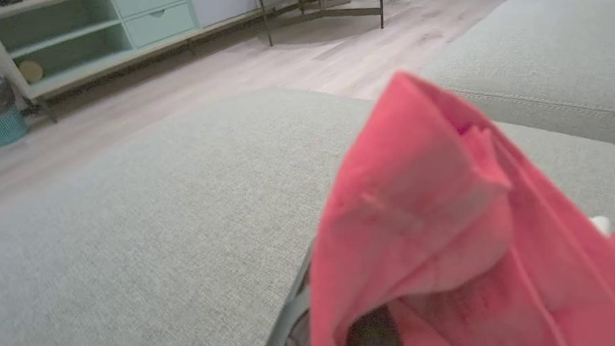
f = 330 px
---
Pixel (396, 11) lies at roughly 260.7 centimetres from the camera.
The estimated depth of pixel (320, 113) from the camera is 41.0 centimetres.
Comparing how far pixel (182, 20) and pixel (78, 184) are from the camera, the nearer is pixel (78, 184).
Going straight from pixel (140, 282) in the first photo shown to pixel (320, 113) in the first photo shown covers 26.6 centimetres.
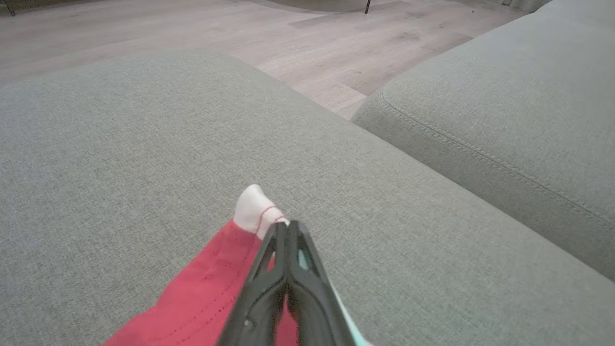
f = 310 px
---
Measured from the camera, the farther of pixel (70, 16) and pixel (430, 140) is pixel (70, 16).
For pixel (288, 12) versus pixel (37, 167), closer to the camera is pixel (37, 167).
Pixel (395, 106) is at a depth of 46.0 centimetres.
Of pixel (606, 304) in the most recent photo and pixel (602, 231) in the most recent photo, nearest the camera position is pixel (606, 304) in the most recent photo.
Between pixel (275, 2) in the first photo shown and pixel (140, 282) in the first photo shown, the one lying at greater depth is pixel (275, 2) in the first photo shown.
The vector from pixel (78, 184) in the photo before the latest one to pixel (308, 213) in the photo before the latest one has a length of 28.6 centimetres.
